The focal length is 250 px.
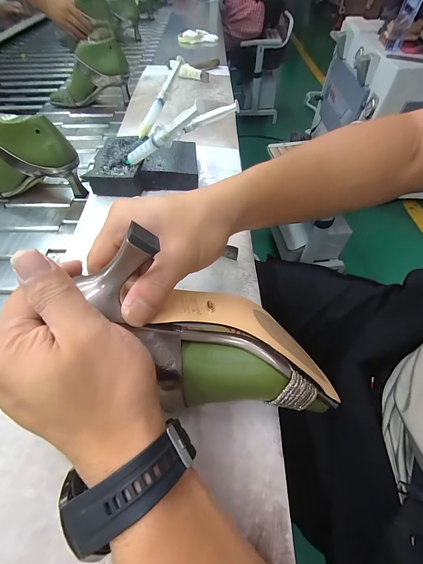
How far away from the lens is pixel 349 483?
0.916 feet

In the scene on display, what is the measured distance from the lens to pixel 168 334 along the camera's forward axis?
7.08 inches

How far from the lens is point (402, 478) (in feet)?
0.85

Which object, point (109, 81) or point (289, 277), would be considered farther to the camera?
point (109, 81)

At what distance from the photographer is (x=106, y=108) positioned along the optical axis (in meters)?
0.71

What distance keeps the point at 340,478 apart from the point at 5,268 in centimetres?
54.0

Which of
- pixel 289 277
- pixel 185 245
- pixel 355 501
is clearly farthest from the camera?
pixel 289 277

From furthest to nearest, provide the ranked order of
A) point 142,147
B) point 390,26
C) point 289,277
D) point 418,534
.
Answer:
1. point 390,26
2. point 289,277
3. point 142,147
4. point 418,534

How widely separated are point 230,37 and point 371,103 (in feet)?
4.00

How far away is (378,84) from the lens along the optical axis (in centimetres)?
107.7

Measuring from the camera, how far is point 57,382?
115mm

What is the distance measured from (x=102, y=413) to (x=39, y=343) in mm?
47

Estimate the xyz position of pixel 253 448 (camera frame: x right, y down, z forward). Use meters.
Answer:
(0.036, 0.142, 0.211)

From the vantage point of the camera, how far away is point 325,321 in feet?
1.26

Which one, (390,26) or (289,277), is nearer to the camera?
(289,277)

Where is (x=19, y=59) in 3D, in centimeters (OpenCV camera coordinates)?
(-81.1, -94.0, 104.5)

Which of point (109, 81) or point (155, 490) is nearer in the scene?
point (155, 490)

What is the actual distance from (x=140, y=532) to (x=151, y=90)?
31.95 inches

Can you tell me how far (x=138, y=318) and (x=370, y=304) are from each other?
14.20 inches

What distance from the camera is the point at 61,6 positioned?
90.7 centimetres

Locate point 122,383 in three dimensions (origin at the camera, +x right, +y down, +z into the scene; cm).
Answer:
(-4.7, 5.4, 13.1)

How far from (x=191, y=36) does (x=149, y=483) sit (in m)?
1.29

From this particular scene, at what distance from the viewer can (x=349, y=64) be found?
1324 mm
